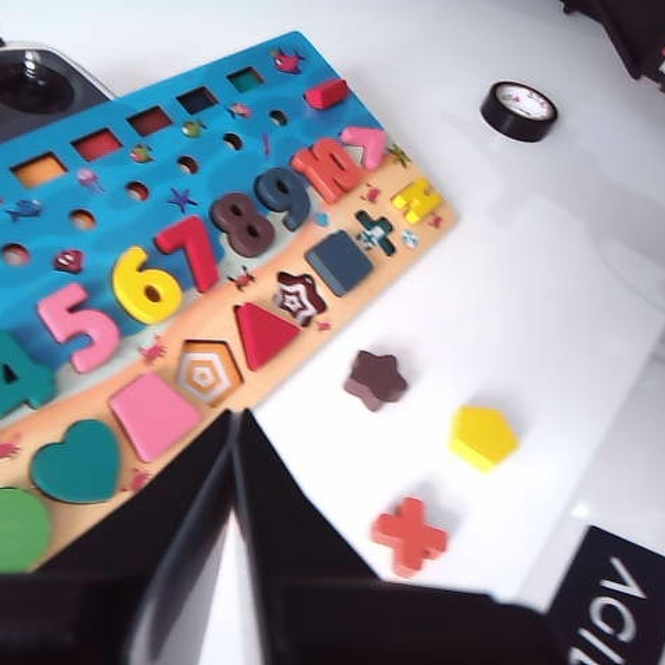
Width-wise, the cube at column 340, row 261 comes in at 36 millimeters.
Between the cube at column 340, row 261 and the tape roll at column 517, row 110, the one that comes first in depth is the cube.
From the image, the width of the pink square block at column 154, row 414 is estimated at 32 millimeters.
